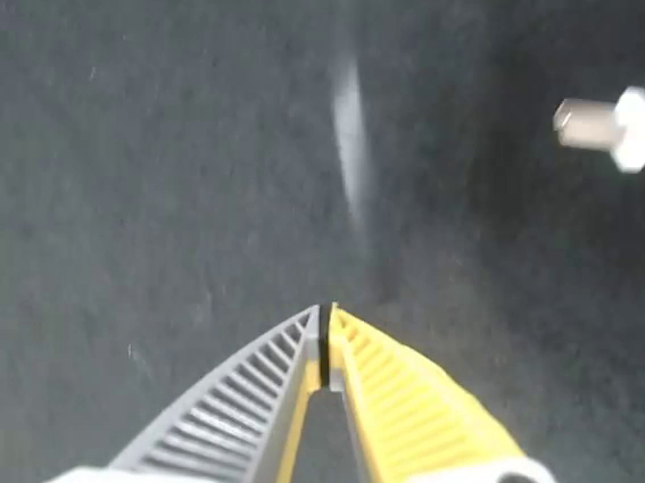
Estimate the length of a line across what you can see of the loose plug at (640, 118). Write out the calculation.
Real span ~ 2.2 cm
Endpoints: (640, 88), (640, 169)
Span in pixels = 169 - 88 = 81 px
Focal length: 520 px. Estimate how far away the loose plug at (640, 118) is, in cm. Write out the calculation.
Distance from the camera = focal length * real span / span in pixels = 520 * 2.2 / 81 = 14.1 cm
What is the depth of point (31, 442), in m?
0.242
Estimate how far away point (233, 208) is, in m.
0.188
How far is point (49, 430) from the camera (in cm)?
23.6
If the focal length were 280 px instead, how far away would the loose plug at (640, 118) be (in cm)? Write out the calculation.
Distance from the camera = focal length * real span / span in pixels = 280 * 2.2 / 81 = 7.6 cm
